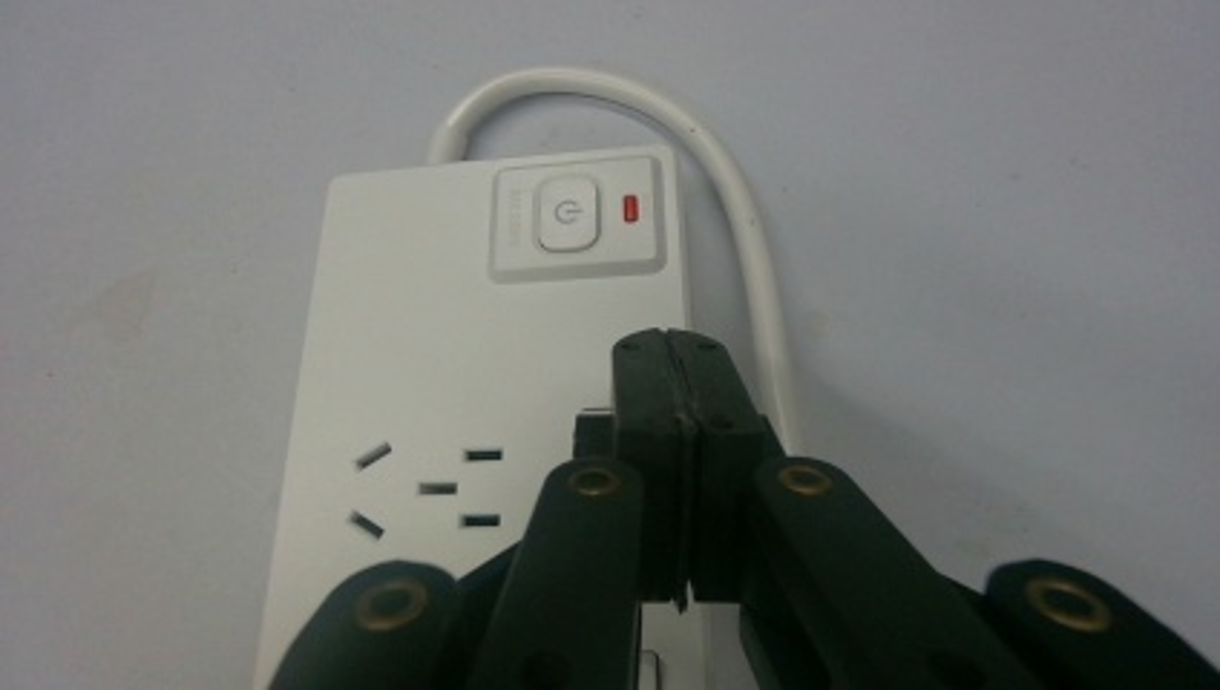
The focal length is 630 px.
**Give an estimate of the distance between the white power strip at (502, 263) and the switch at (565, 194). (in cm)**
I'd say 2.1 cm.

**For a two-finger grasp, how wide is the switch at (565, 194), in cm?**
My estimate is 1.3 cm.

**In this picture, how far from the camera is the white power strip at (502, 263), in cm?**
I'd say 13.6 cm.

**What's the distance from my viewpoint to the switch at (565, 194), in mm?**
That's 139 mm.

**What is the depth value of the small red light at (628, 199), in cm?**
I'd estimate 13.6 cm.

